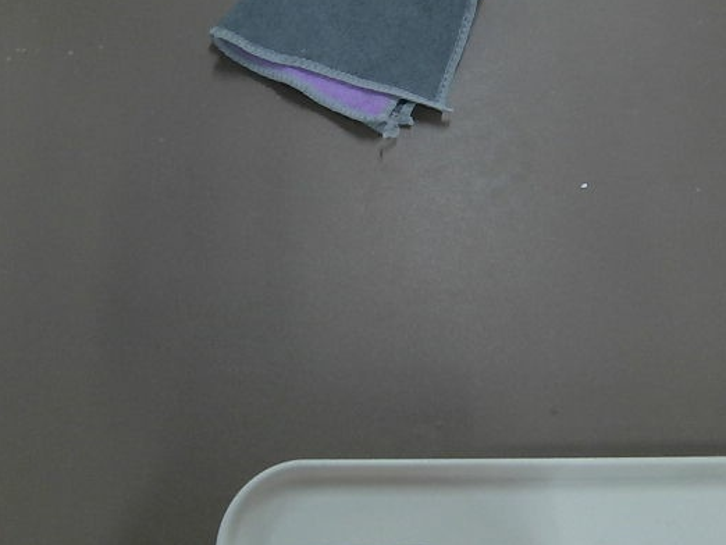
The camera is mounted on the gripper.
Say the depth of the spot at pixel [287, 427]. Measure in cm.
~29.2 centimeters
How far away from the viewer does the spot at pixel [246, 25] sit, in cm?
~36.0 centimeters
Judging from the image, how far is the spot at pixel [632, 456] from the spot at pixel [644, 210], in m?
~0.129 meters
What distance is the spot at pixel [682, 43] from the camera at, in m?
~0.373 meters
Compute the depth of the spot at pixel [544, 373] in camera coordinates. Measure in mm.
~301 millimeters
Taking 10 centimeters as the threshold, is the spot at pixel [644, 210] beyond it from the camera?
Yes
